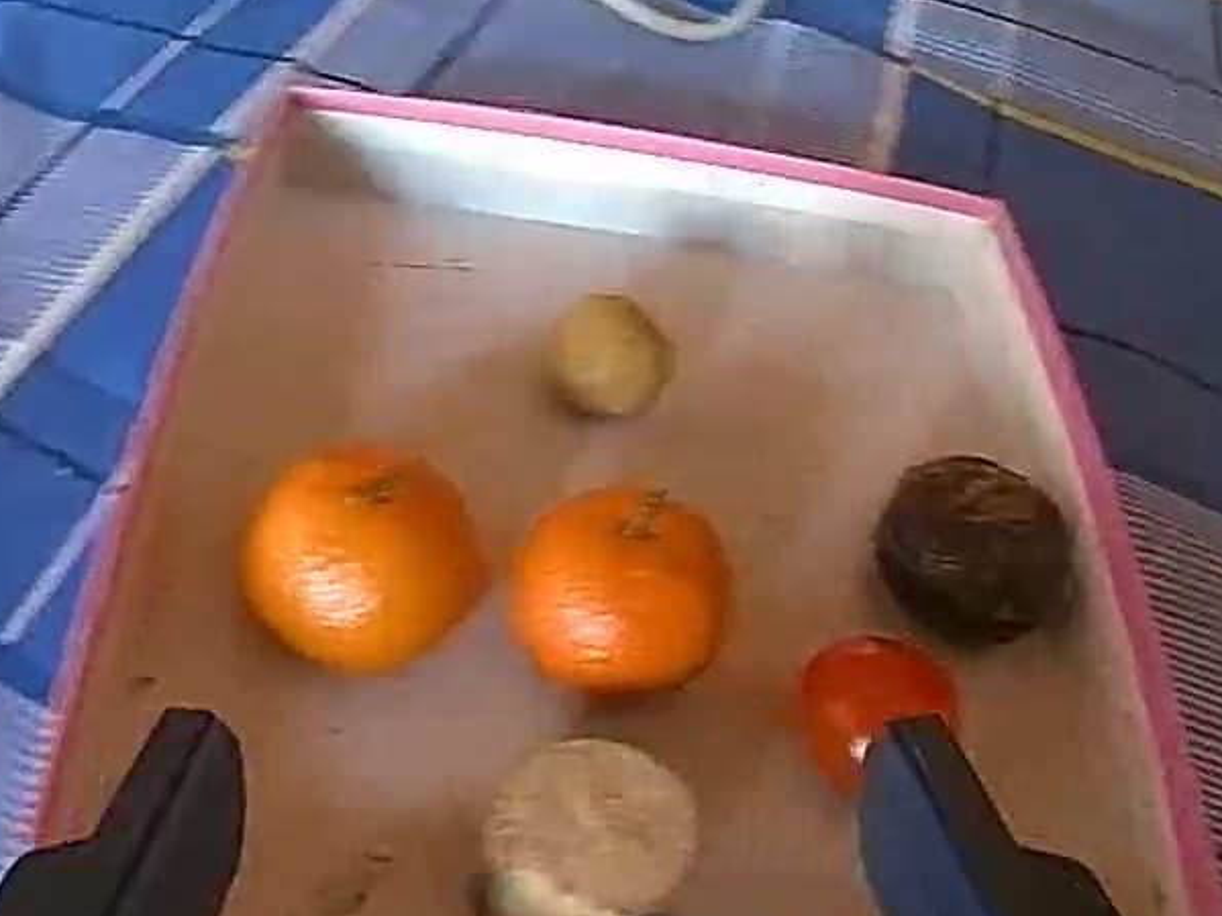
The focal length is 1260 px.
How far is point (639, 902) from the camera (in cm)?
17.3
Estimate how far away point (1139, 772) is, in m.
0.207
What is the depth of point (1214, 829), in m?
0.220
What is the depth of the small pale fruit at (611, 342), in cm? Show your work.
Real span ~ 2.6 cm
Opposite edges: (611, 292), (611, 417)
Span in pixels = 417 - 292 = 125 px
Depth = focal length * real span / span in pixels = 1260 * 2.6 / 125 = 26.2 cm
